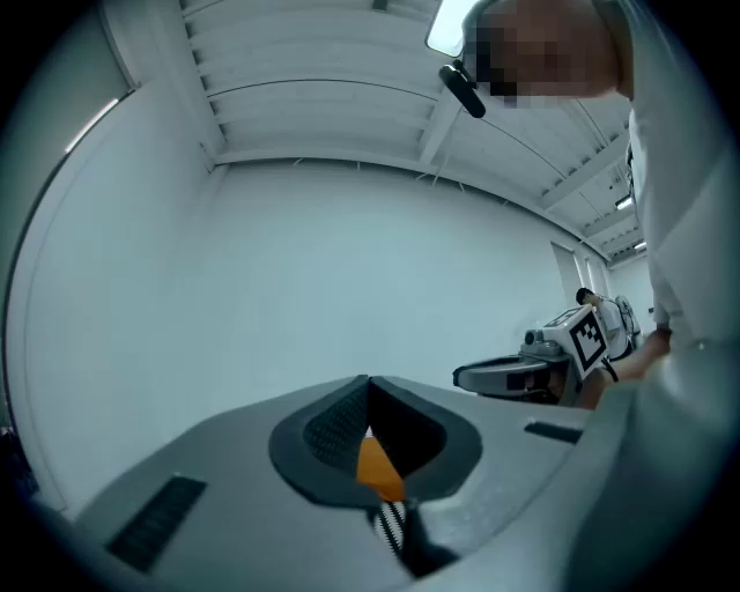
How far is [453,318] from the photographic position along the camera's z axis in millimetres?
1185

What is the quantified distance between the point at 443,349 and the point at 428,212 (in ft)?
3.677

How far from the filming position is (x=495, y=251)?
55.45 inches

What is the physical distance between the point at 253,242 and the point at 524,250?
256.7 cm

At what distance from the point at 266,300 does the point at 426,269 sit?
43.73 inches

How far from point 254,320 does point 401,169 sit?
1.786 meters

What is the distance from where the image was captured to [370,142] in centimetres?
121.2

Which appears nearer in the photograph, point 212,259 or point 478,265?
point 212,259

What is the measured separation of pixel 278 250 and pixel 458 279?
4.393ft

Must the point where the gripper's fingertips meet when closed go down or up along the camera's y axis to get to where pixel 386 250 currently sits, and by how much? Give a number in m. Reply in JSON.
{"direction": "up", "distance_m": 0.385}

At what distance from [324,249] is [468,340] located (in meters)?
1.229

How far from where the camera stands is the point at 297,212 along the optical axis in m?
1.180

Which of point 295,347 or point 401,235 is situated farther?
point 401,235

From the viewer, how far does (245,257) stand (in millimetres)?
1044

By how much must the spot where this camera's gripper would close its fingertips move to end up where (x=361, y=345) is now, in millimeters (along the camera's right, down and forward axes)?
(-57, 246, 936)

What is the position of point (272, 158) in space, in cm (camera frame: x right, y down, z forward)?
(-90.4, -128.7, 125.3)

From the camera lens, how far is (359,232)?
121.7 centimetres

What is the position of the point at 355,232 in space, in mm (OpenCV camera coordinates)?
(-99, -459, 1212)

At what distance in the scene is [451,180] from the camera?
1536 mm

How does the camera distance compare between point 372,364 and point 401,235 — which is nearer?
point 372,364

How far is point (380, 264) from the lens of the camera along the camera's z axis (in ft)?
3.901

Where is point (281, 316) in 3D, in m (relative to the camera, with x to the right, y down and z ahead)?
(-0.542, 0.123, 1.009)

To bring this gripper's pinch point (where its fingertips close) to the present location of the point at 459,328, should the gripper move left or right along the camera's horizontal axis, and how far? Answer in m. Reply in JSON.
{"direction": "right", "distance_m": 0.648}

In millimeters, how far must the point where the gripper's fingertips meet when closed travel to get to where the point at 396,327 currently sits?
1016

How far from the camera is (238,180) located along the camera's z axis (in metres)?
1.153
